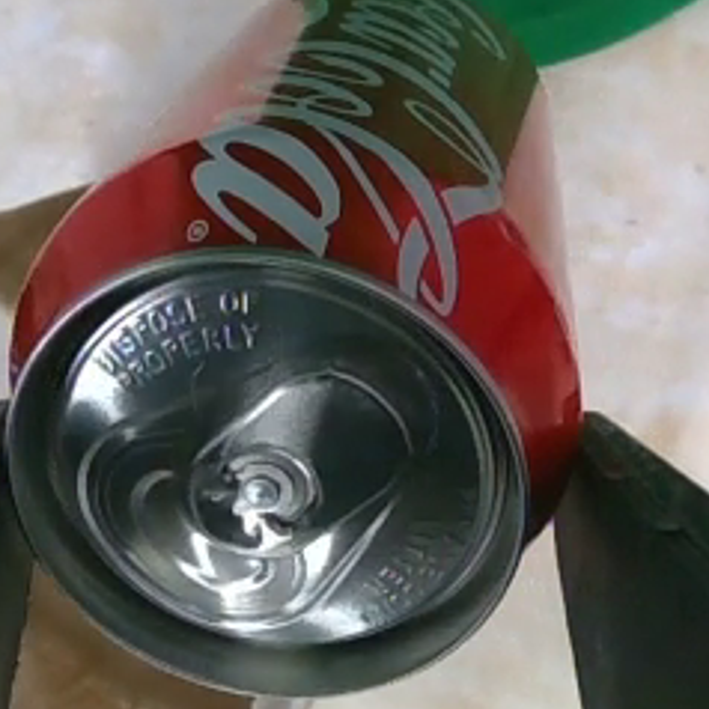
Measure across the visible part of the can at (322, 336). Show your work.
True size: about 5.9 cm
Edge pixels: (14, 372), (567, 309)
Size in pixels = sqrt((567 - 14)^2 + (372 - 309)^2) = 557 px
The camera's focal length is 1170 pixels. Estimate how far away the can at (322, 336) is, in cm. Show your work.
Depth = focal length * true size / size in pixels = 1170 * 5.9 / 557 = 12.4 cm
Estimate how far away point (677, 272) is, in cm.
40.2
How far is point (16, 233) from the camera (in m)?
0.300
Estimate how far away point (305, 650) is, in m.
0.126
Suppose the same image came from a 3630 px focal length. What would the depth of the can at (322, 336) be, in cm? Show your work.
Depth = focal length * true size / size in pixels = 3630 * 5.9 / 557 = 38.5 cm
